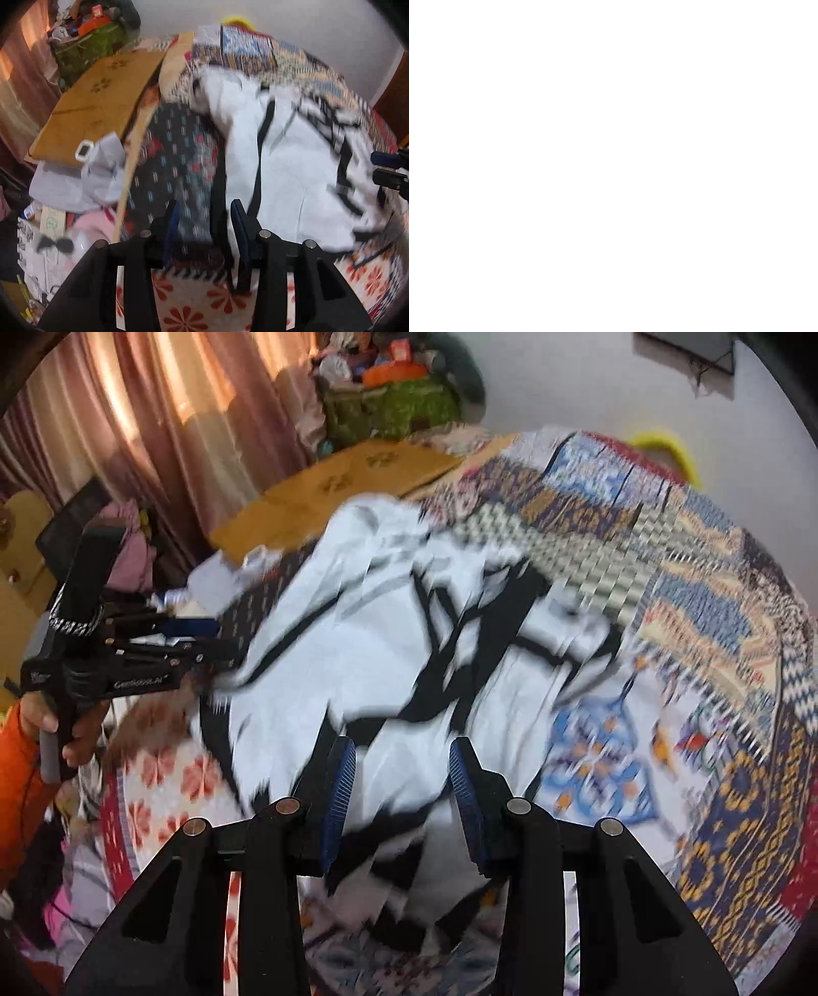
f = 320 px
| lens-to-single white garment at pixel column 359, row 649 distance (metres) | 0.190 |
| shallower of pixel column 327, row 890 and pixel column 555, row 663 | pixel column 327, row 890 |
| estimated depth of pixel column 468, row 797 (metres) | 0.086 |
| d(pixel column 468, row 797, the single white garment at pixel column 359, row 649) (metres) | 0.124 |
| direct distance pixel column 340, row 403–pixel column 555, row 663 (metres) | 1.642 |
